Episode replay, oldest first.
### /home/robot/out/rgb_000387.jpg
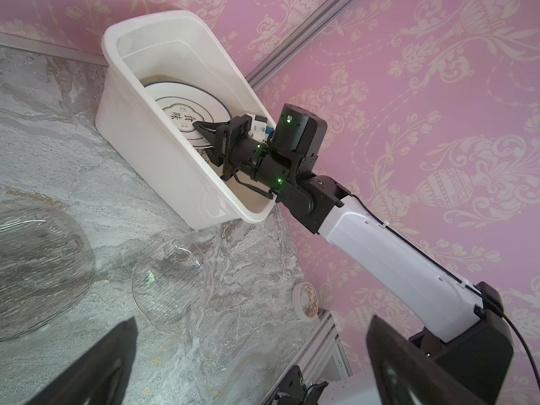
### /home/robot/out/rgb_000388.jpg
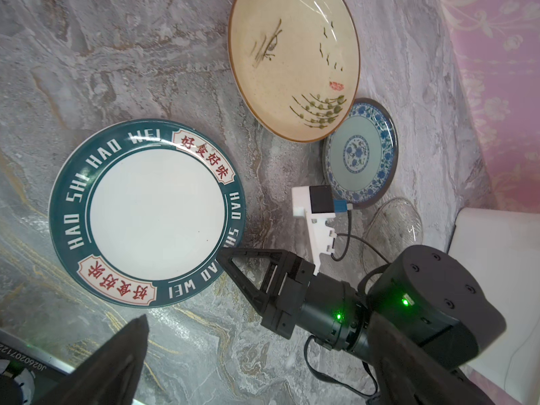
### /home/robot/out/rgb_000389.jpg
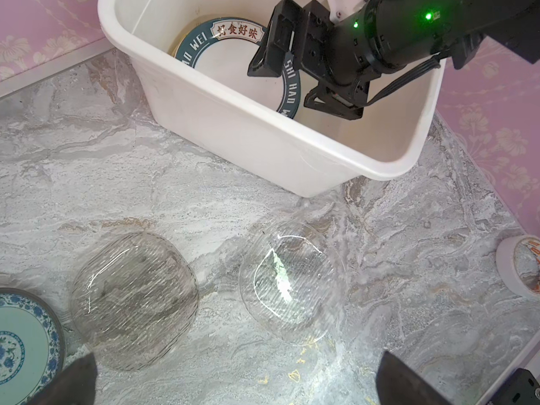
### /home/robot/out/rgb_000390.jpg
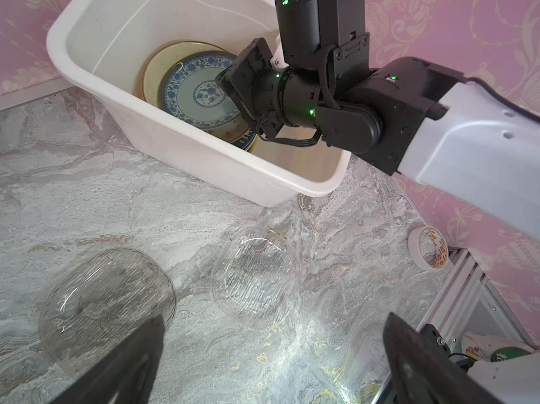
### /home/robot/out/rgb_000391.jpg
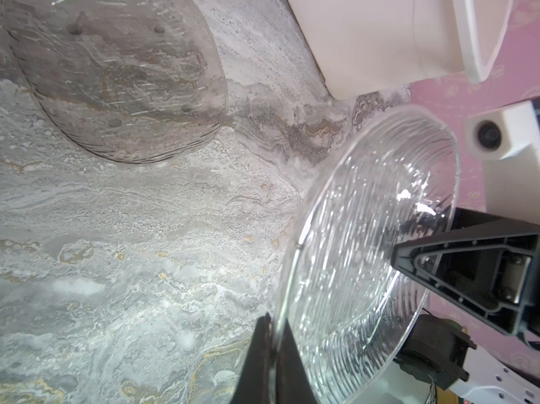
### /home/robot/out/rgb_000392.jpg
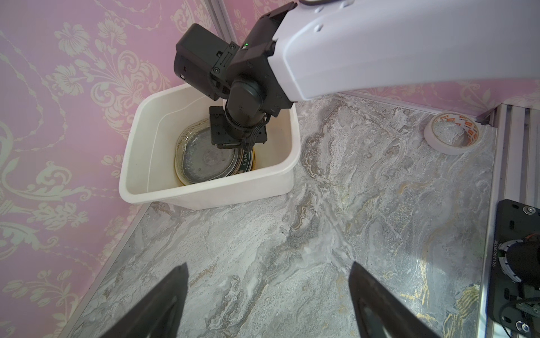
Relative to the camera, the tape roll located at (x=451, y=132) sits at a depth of 41.5 cm.
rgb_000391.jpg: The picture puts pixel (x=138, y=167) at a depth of 20.5 cm.
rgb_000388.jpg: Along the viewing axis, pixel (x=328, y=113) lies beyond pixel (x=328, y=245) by 5.4 cm.
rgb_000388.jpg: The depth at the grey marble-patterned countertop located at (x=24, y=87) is 17.8 cm.
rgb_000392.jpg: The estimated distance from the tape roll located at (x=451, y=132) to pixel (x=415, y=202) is 17.2 cm.
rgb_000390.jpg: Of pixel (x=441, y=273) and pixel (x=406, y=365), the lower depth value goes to pixel (x=406, y=365).
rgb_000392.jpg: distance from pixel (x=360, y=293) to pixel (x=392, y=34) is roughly 12.8 cm
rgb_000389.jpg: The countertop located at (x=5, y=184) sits 34.2 cm from the camera.
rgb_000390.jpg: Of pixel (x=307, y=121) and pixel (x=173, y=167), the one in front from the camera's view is pixel (x=307, y=121).
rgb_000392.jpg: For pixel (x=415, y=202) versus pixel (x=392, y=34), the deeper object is pixel (x=415, y=202).
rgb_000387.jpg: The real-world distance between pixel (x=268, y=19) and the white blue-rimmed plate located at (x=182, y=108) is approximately 31.5 cm.
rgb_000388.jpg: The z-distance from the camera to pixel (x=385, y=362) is 8.6 cm.
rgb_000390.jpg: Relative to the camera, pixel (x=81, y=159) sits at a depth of 35.6 cm.
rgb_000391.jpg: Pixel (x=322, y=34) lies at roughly 28.7 cm from the camera.
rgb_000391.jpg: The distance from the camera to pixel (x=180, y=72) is 22.0 cm.
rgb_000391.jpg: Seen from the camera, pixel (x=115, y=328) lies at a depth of 20.3 cm.
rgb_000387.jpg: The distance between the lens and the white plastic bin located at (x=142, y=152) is 37.9 cm.
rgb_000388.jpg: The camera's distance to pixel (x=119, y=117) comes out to 21.2 cm.
